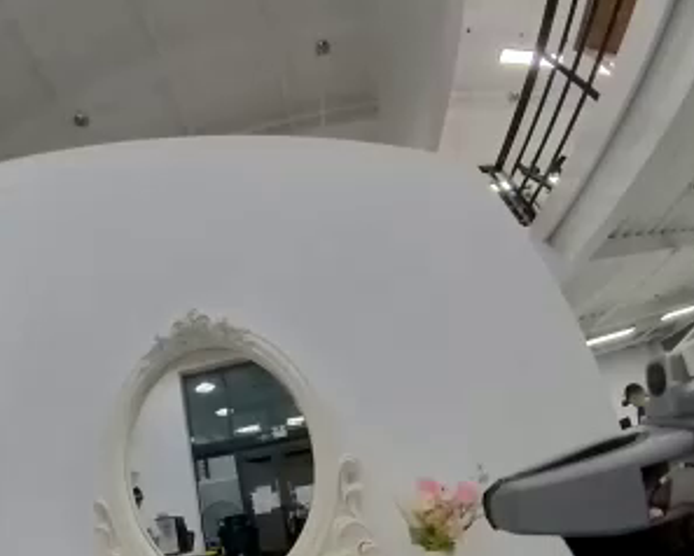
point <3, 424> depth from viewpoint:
25.0 inches
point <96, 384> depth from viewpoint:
29.9 inches
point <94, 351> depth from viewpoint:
32.2 inches
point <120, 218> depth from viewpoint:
44.8 inches
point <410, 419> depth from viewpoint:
31.3 inches
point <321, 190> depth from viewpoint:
48.9 inches
